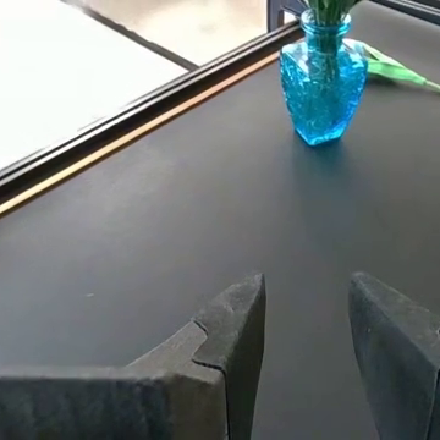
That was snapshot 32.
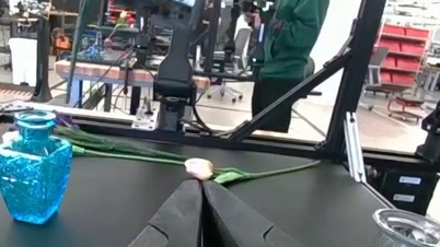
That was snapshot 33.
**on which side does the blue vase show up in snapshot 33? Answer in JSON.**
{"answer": "left"}

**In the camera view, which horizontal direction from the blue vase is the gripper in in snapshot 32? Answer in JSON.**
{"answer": "left"}

